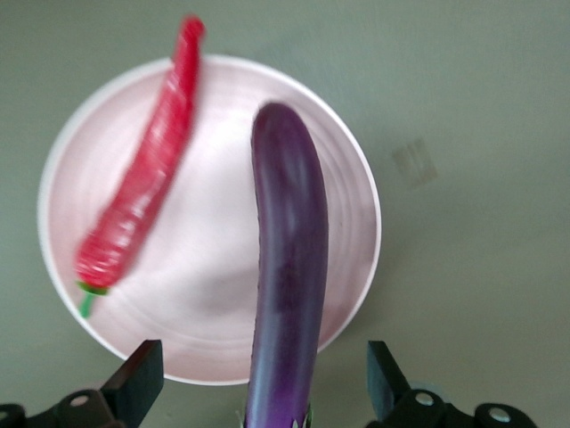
Q: Report the point-to-point distance between the surface at x=555, y=387 and the purple eggplant @ x=286, y=267. [cm] Reply in plain English.
A: The purple eggplant @ x=286, y=267 lies at a distance from the surface at x=555, y=387 of about 24.8 cm.
Q: Report the point-to-point distance between the red chili pepper @ x=142, y=209 and the pale pink plate @ x=347, y=177. [cm] Reply in plain English.
A: The pale pink plate @ x=347, y=177 lies at a distance from the red chili pepper @ x=142, y=209 of about 12.3 cm.
Q: Report the point-to-point distance between the surface at x=299, y=233 and the surface at x=138, y=337. [cm] Reply in plain English.
A: The surface at x=138, y=337 lies at a distance from the surface at x=299, y=233 of about 14.1 cm.
Q: Report the point-to-point distance between the surface at x=144, y=317 and the surface at x=223, y=94. [cm] Reply in plain English.
A: The surface at x=223, y=94 lies at a distance from the surface at x=144, y=317 of about 15.4 cm.
